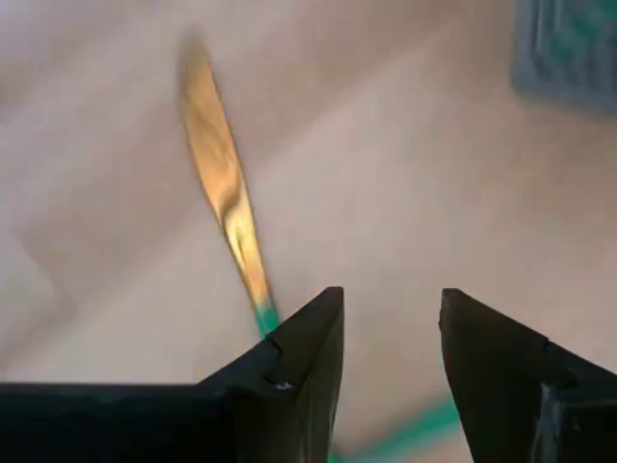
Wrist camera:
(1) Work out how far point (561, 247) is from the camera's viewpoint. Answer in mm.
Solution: From the lens, point (561, 247) is about 194 millimeters away.
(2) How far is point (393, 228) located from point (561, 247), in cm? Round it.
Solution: A straight line from point (393, 228) to point (561, 247) would be 8 centimeters long.
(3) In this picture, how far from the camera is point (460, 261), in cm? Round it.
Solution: In this image, the depth of point (460, 261) is roughly 19 centimeters.
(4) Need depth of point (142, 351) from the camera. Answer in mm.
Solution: Seen from the camera, point (142, 351) lies at a depth of 179 millimeters.
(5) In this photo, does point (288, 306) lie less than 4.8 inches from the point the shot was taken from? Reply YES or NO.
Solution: NO
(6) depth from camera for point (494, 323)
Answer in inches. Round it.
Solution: Point (494, 323) has a depth from the camera of 3 inches.
